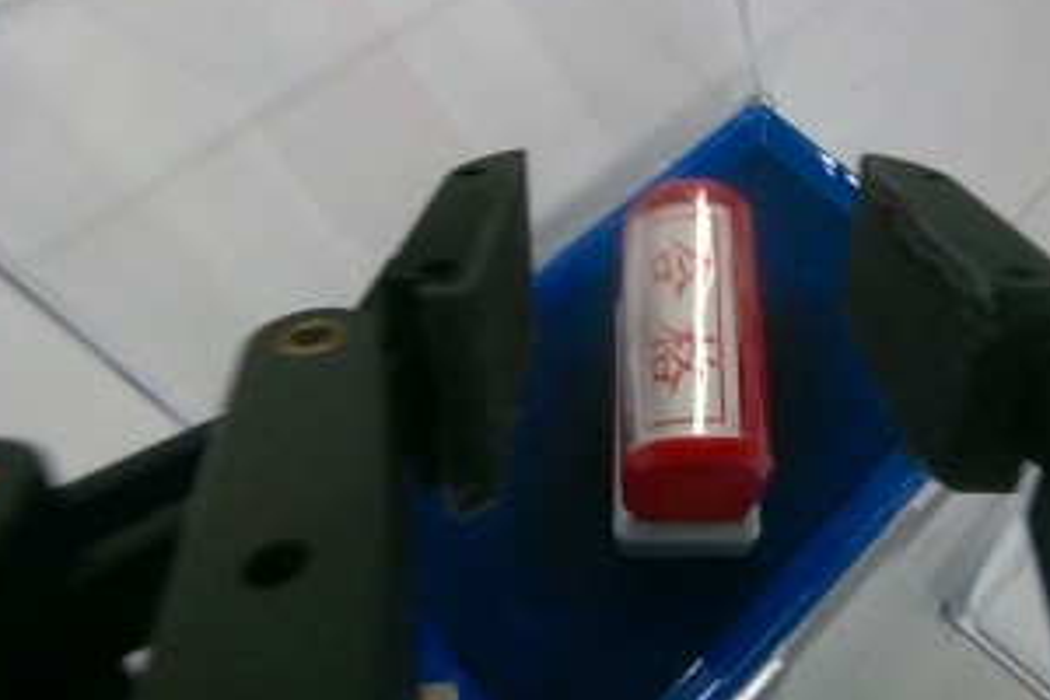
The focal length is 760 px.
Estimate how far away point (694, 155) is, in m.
0.171
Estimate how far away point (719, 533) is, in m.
0.127
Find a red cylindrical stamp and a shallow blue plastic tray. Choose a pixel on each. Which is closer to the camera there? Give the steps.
Red cylindrical stamp: pixel (694, 393), depth ≈ 10.7 cm
Shallow blue plastic tray: pixel (561, 624), depth ≈ 12.9 cm
Depths: 10.7 < 12.9
Answer: red cylindrical stamp
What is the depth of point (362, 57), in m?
0.212
